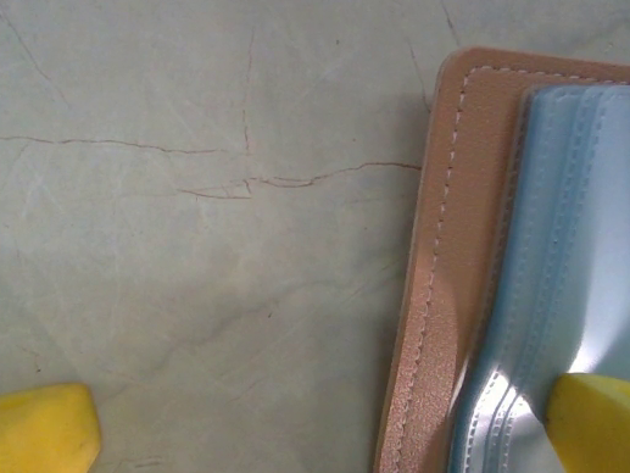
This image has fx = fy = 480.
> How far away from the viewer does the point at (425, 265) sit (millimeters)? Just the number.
83
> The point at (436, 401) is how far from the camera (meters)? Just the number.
0.089
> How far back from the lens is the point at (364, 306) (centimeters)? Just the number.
9.0
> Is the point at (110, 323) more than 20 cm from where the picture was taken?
no
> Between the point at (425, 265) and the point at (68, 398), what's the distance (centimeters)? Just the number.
6.8
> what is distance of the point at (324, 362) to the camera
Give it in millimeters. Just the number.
92
